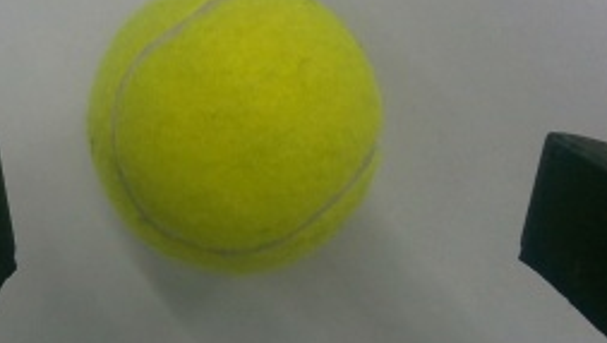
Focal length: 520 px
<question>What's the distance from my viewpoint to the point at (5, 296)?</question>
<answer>I'd say 14 centimeters.</answer>
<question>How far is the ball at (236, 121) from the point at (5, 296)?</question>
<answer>My estimate is 10 centimeters.</answer>
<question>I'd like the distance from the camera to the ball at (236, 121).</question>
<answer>9 centimeters.</answer>
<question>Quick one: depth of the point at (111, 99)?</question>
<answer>The point at (111, 99) sits about 10 centimeters away.</answer>
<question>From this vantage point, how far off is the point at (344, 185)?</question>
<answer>Close to 10 centimeters.</answer>
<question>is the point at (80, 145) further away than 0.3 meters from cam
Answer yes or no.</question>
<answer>No.</answer>
